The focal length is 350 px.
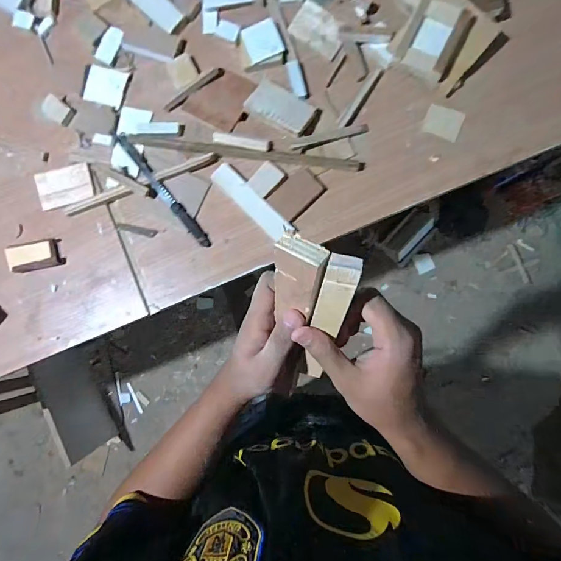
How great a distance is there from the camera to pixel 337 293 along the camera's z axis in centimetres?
25.0

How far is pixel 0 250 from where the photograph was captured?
0.731m

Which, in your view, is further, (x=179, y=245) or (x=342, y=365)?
(x=179, y=245)

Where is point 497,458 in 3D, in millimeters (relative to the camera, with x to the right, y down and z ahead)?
(820, 682, 1326)

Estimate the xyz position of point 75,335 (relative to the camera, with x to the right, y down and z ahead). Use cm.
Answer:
(-44.4, 12.1, 71.8)

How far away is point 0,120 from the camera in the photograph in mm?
760

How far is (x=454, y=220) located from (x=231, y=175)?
1.025m

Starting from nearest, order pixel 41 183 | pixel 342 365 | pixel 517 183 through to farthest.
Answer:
pixel 342 365 → pixel 41 183 → pixel 517 183

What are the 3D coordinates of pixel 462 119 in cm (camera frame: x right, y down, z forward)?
(34.7, -30.3, 75.0)

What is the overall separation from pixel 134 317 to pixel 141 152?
1.130 feet

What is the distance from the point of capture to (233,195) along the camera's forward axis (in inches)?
28.75

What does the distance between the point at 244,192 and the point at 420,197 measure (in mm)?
350

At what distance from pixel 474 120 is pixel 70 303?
89.8 cm

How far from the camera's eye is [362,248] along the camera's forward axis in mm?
1458

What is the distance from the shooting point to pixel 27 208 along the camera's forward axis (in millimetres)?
743

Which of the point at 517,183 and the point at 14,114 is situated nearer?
the point at 14,114

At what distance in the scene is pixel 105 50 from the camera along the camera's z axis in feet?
2.548

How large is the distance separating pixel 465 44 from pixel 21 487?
206.6 cm

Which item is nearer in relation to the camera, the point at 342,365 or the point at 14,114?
the point at 342,365

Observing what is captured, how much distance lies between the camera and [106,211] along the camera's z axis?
2.437 feet

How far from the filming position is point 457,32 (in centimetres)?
72.2

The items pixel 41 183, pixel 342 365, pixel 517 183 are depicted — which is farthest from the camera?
pixel 517 183

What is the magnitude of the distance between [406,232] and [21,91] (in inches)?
48.55
